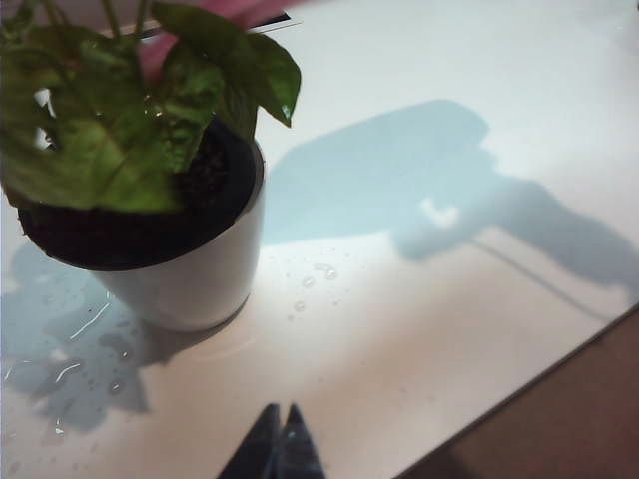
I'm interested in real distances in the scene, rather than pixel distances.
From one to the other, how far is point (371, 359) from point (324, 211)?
156 millimetres

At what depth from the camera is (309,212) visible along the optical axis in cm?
43.6

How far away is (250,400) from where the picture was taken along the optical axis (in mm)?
320

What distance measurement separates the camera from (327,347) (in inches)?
13.67

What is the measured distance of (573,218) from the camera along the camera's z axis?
445 mm

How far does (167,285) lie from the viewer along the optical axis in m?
0.261

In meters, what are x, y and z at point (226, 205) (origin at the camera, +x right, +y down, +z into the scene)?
(-0.059, -0.021, 0.261)

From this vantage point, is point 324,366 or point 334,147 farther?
point 334,147

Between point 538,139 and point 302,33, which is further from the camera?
point 302,33

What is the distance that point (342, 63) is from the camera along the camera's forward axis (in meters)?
0.607

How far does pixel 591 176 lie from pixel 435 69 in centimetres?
24.4

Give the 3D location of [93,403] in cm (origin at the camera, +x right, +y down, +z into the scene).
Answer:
(-16.2, 11.2, 31.4)

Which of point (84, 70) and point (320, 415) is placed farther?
point (320, 415)

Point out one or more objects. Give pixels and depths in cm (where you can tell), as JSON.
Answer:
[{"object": "potted plant", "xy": [190, 270], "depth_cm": 25.6}, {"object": "pink spout", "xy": [240, 11]}]

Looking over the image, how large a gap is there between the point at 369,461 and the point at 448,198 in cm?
26.2

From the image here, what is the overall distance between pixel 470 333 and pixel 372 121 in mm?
280

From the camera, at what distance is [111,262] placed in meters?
0.235

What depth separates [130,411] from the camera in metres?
0.312
